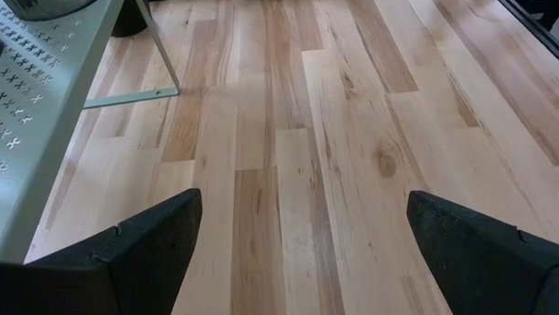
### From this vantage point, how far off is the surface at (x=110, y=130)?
around 0.358 metres

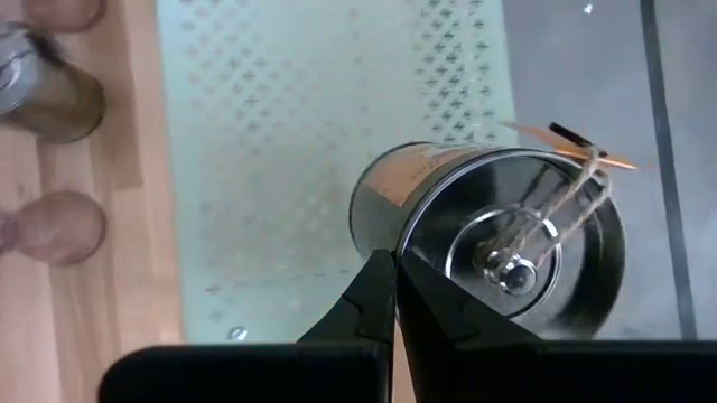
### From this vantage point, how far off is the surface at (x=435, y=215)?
around 0.113 metres

